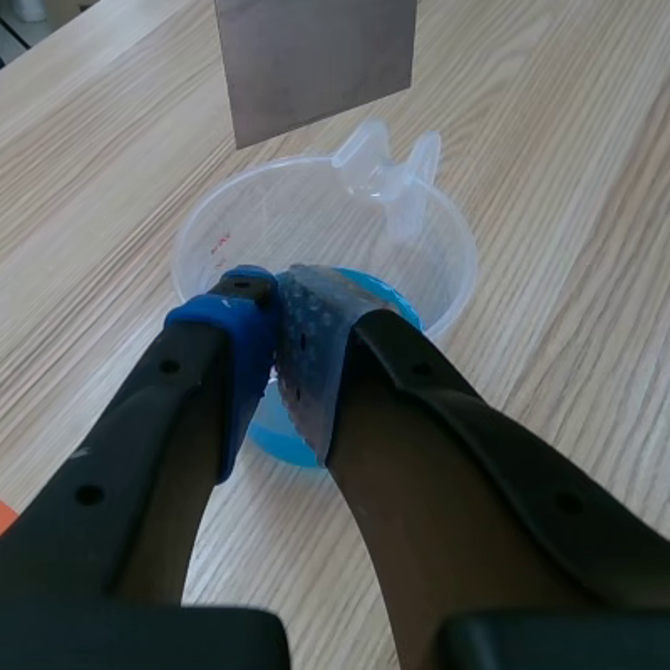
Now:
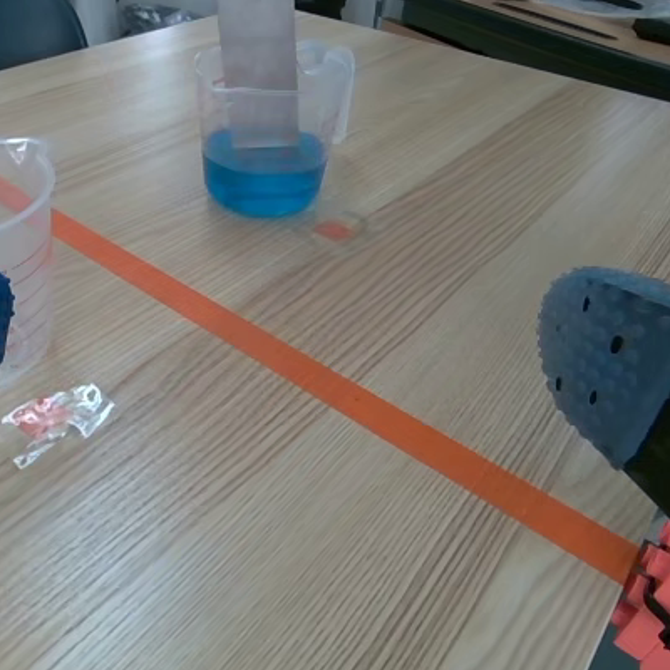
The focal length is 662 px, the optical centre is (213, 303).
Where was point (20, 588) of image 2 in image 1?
out of view
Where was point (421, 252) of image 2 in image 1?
[619, 496]
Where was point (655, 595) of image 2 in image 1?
out of view
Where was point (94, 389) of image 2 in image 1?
out of view
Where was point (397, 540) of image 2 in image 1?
out of view
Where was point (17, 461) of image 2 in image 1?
out of view
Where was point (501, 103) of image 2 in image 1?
[624, 59]
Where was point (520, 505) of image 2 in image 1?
out of view
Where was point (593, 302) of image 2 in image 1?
on the gripper
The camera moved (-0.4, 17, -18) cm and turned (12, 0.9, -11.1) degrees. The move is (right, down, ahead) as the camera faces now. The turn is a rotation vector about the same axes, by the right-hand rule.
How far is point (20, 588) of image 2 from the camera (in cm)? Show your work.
In image 1: out of view, so can't triangulate
Depth by eye ~ 21.5 cm
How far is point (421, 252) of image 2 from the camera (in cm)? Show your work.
In image 1: (619, 496)
Lens distortion: small
Without the rotation = (619, 496) rotated by (-12, -0.9, 11.1) degrees = (583, 740)
Parallax in y = 740 - 252 = 488 px
Pixels from centre = 740 - 303 = 437 px
Depth = (focal length * move down - pixels from centre * move ahead) / parallax = (662 * 17 - 437 * (-18)) / 488 = (11254 - (-7866)) / 488 = 19120 / 488 = 39.2 cm
